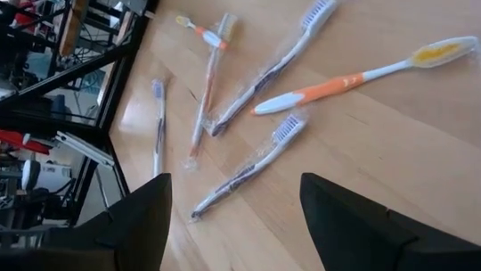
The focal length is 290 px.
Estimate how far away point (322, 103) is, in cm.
24.1
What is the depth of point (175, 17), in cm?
50.4
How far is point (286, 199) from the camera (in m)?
0.254
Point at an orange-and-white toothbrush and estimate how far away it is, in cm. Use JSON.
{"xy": [434, 54], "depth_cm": 17.2}
